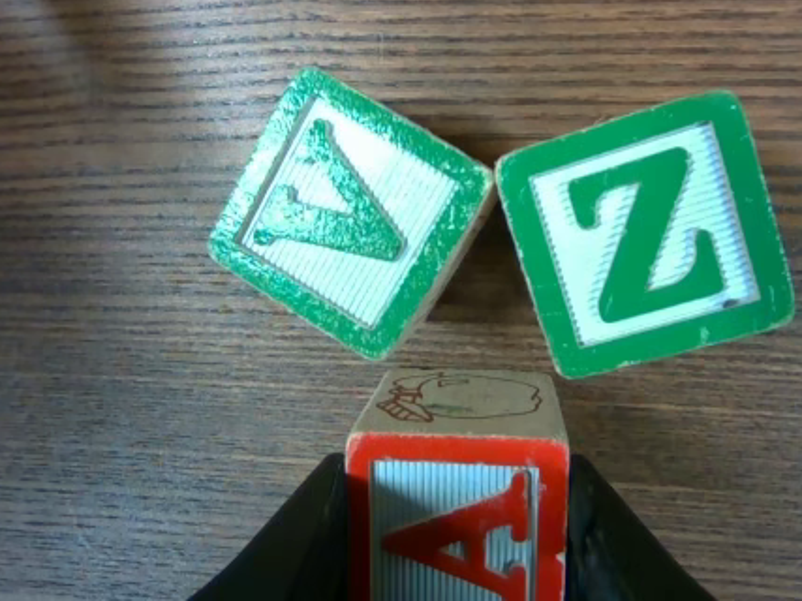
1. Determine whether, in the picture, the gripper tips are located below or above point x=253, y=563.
above
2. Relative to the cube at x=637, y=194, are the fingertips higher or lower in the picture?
lower
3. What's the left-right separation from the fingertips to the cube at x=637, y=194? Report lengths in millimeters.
right by 22 millimeters
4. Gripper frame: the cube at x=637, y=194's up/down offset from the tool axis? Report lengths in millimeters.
up by 47 millimeters
